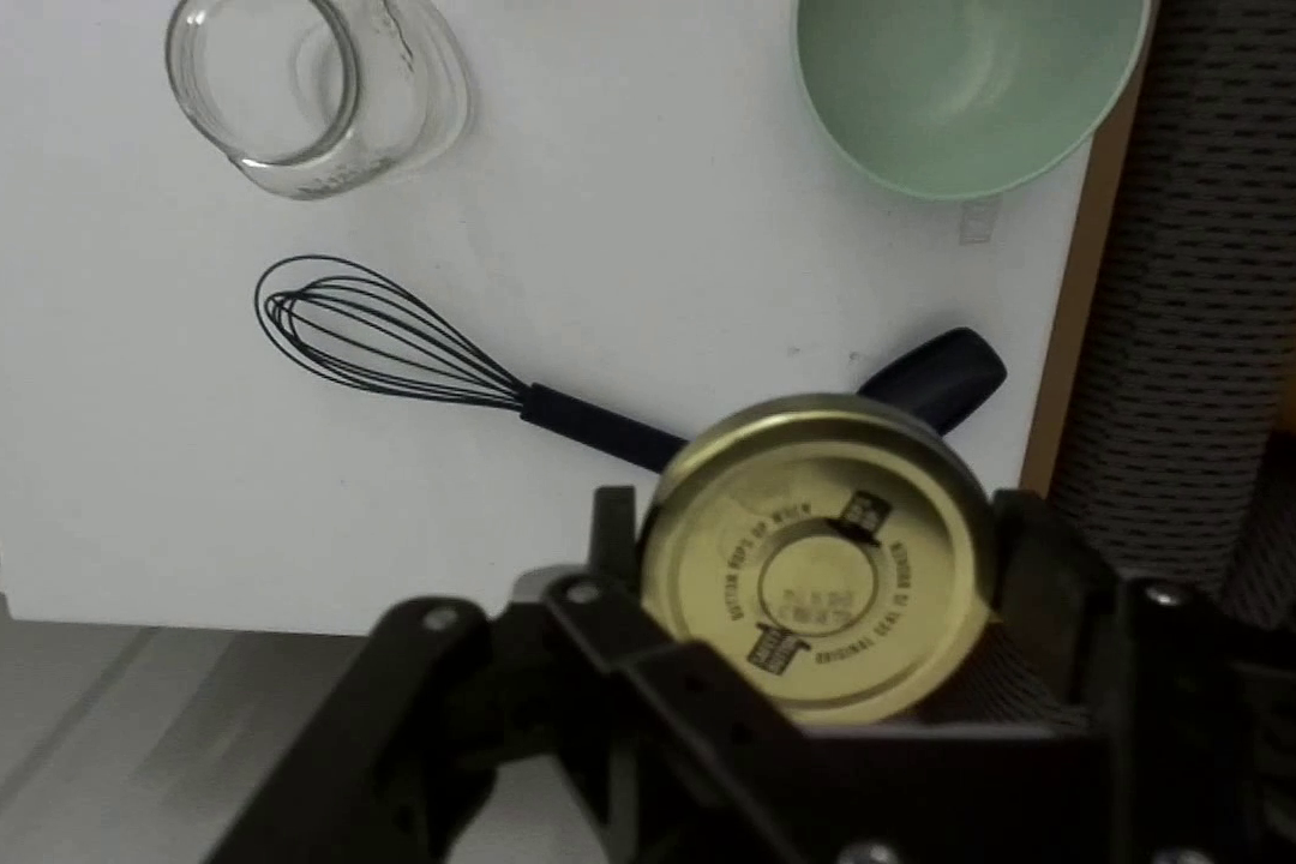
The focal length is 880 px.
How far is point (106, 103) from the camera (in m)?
0.441
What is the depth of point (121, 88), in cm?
43.9
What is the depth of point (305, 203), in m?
0.458
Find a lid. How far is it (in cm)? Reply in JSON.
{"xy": [814, 588], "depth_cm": 16.7}
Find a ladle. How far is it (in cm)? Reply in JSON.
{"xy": [937, 378], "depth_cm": 46.6}
